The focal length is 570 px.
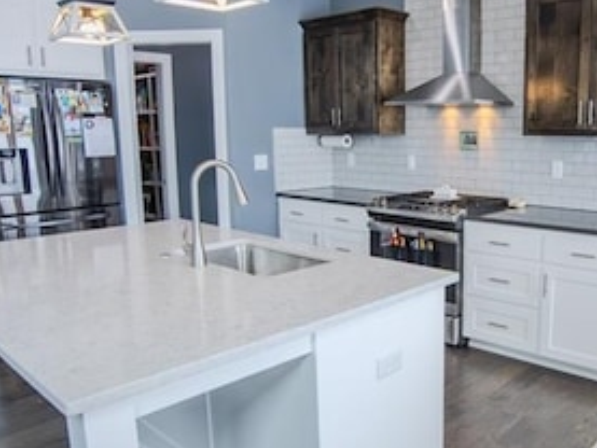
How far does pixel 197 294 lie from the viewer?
1.99m

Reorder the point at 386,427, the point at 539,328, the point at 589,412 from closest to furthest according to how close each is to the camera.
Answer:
the point at 386,427, the point at 589,412, the point at 539,328

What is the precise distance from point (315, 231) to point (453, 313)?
4.72ft

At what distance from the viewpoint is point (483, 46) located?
387 cm

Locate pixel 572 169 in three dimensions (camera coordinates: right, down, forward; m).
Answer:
(1.79, -0.36, 3.45)

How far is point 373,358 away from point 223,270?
73 centimetres

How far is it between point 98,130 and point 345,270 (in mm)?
3047

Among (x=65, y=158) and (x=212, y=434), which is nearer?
(x=212, y=434)

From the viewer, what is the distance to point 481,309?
11.3ft

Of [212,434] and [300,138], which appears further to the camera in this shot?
[300,138]

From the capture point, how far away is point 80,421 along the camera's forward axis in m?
1.31

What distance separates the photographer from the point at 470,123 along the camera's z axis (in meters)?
4.05

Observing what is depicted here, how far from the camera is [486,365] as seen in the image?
11.0 ft

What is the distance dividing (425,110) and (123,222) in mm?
2509

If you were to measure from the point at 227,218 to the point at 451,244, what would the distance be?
6.93 feet

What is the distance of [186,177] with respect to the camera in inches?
258

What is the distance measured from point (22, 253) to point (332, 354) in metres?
1.67

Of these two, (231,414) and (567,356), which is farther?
(567,356)

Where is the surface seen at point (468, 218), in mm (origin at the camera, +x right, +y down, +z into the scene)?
(1068, -32, 3416)

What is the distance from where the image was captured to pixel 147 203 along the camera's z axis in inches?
276

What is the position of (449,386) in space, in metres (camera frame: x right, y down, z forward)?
(0.86, 0.91, 3.11)

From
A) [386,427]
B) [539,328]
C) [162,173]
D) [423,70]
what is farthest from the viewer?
[162,173]

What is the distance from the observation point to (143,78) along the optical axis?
21.7 feet
